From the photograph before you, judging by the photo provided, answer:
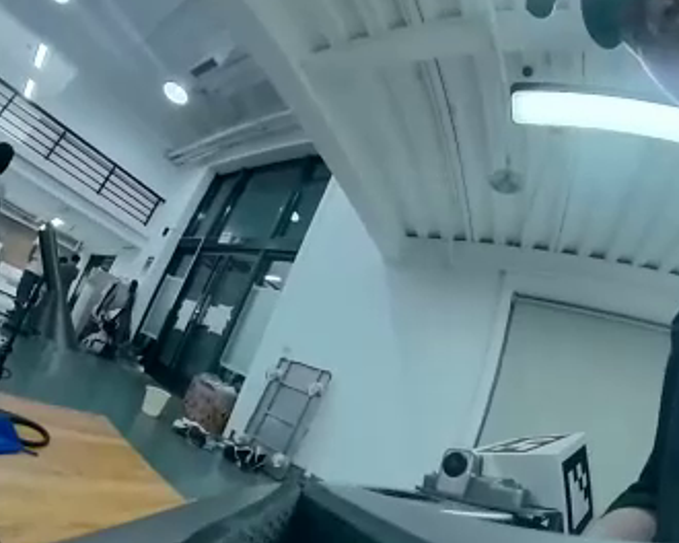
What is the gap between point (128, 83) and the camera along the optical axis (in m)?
4.506

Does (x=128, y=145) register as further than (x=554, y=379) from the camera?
Yes

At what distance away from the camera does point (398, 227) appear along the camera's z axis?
291.6 centimetres

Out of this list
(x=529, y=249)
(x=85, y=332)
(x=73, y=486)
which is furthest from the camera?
(x=85, y=332)

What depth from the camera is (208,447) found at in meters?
2.359

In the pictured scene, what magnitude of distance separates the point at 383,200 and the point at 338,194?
1.382 m

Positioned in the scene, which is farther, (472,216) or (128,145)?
(128,145)

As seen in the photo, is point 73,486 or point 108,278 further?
point 108,278

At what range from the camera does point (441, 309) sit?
270.3cm

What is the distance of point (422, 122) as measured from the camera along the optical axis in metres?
1.930

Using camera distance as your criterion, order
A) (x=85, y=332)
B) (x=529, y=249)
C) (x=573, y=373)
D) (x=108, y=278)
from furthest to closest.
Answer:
(x=108, y=278), (x=85, y=332), (x=529, y=249), (x=573, y=373)

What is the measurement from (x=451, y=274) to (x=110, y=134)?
6.207 m

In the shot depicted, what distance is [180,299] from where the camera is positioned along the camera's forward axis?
4588 millimetres

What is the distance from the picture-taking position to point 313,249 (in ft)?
11.728

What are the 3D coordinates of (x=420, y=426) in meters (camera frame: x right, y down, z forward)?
(0.678, 1.210, 2.251)

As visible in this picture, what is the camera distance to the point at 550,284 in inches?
98.03

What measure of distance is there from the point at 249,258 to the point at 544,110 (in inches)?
153.87

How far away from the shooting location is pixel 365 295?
9.942 ft

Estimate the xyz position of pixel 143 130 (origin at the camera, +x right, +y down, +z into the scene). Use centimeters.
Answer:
(-373.3, -295.3, 532.8)

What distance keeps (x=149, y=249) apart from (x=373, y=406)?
508.6cm

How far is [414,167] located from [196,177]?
16.244ft

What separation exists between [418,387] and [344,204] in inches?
89.06

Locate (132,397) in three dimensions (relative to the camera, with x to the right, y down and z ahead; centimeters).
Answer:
(-228.0, 133.5, 275.9)
